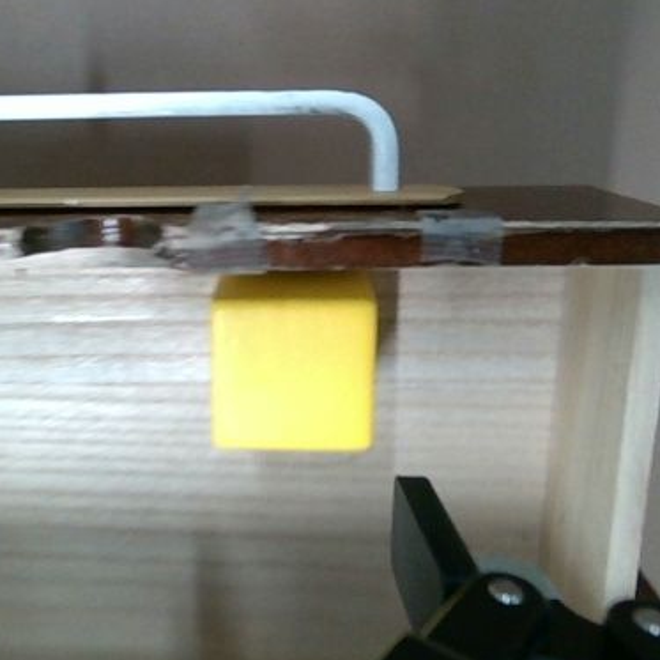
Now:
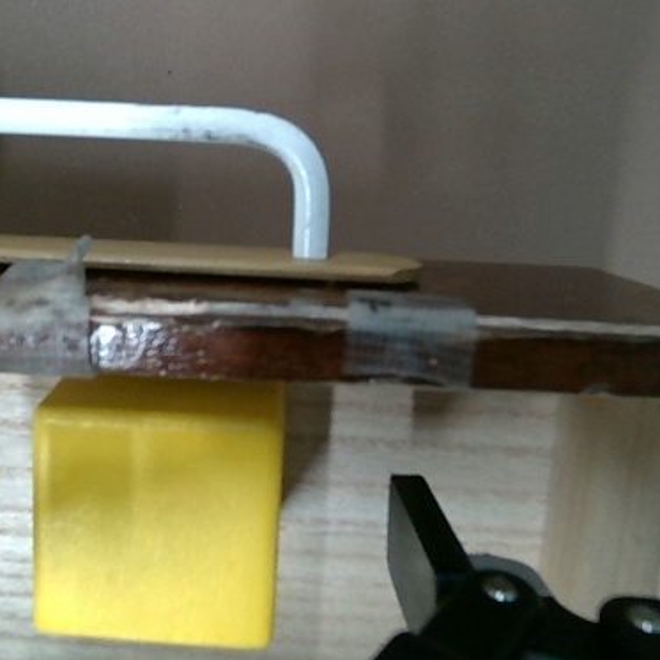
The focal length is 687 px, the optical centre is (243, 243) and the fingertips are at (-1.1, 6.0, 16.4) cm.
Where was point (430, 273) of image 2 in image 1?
[469, 195]
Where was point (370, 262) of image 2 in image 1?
[428, 191]
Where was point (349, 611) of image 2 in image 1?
[414, 444]
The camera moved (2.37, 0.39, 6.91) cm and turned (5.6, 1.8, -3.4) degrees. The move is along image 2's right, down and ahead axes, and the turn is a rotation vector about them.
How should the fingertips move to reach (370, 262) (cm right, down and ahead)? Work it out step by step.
Same point in image 1: (428, 191)
Lens distortion: small
With the camera's turn undone = (428, 191) rotated by (-5.6, -1.8, 3.4) degrees = (405, 269)
Parallax in x = 405 - 370 = 35 px
Pixels from centre = 405 - 243 = 162 px
Depth = (focal length · move right - pixels from centre · move ahead) / parallax = (687 · 2.37 - 162 · 6.91) / 35 = (1628.19 - 1119.42) / 35 = 508.77 / 35 = 14.5 cm
Right of the camera = (x - centre x) · depth / focal length = (370 - 243) · 14.5 / 687 = 2.7 cm
Down from the camera = (y - centre y) · depth / focal length = (262 - 243) · 14.5 / 687 = 0.4 cm
Offset = (right, down, depth) - fingertips = (2.7, 0.4, 14.5) - (-1.1, 6.0, 16.4) = (3.8, -5.6, -1.9) cm
Between the fingers? no
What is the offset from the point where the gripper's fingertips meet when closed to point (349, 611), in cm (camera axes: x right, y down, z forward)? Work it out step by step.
Same point in image 1: (414, 444)
Lens distortion: small
With the camera's turn undone = (414, 444) rotated by (-5.6, -1.8, 3.4) degrees = (382, 527)
Parallax in y = 527 - 611 = -84 px
Pixels from centre = 527 - 243 = 284 px
Depth = (focal length · move down - pixels from centre · move ahead) / parallax = (687 · 0.39 - 284 · 6.91) / (-84) = (267.93 - 1962.44) / (-84) = -1694.51 / (-84) = 20.2 cm
Right of the camera = (x - centre x) · depth / focal length = (349 - 243) · 20.2 / 687 = 3.1 cm
Down from the camera = (y - centre y) · depth / focal length = (611 - 243) · 20.2 / 687 = 10.8 cm
Offset = (right, down, depth) - fingertips = (3.1, 10.8, 20.2) - (-1.1, 6.0, 16.4) = (4.2, 4.8, 3.8) cm
Between the fingers? no
